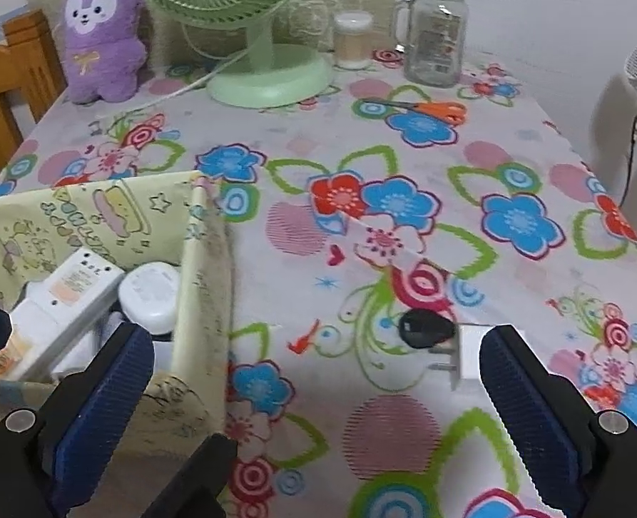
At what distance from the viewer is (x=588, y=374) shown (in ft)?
0.84

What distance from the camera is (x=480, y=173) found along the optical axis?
15.97 inches

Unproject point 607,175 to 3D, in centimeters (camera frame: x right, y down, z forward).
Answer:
(66.4, -17.2, 83.8)

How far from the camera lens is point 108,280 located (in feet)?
0.88

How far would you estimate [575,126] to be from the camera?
74.4 cm

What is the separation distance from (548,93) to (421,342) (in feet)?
2.11

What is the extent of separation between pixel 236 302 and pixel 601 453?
0.28m

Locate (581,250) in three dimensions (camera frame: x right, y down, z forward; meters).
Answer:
(0.228, -0.001, 0.334)

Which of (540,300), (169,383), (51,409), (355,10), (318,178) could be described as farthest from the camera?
(355,10)

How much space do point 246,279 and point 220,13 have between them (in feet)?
0.93

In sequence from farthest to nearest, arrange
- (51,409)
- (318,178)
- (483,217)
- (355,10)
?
1. (355,10)
2. (318,178)
3. (483,217)
4. (51,409)

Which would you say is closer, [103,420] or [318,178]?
[103,420]

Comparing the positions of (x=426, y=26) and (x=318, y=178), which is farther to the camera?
(x=426, y=26)

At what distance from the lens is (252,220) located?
37.2 cm

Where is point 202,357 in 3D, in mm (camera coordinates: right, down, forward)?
(-55, 48, 204)

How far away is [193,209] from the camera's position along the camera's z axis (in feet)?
0.80

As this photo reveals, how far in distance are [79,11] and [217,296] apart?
1.619ft

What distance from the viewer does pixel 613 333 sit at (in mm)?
277

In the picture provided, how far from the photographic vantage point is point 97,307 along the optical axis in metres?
0.26

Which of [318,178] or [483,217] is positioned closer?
[483,217]

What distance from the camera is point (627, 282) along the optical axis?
1.004ft

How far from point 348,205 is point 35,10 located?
59.7 cm

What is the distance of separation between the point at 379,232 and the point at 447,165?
0.12 meters
